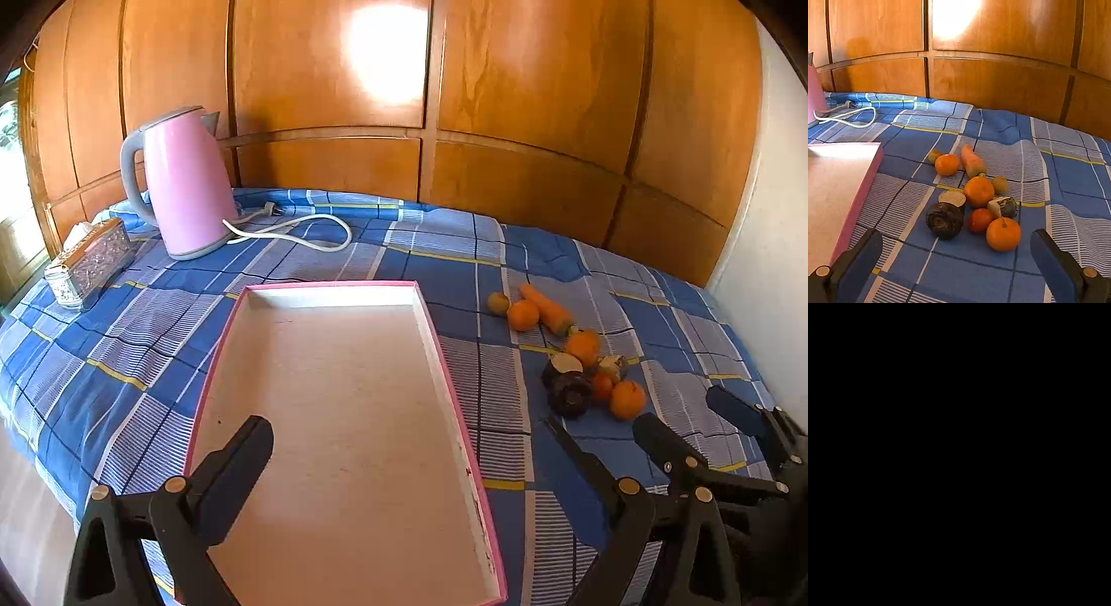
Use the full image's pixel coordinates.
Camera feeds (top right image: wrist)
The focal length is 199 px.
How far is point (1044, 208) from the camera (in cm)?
25.3
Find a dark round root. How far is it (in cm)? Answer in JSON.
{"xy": [945, 220], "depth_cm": 21.2}
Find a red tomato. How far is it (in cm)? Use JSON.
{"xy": [980, 220], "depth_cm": 22.2}
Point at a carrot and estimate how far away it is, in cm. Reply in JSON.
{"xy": [973, 159], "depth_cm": 30.8}
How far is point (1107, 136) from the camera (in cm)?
45.7
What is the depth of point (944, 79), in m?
0.499
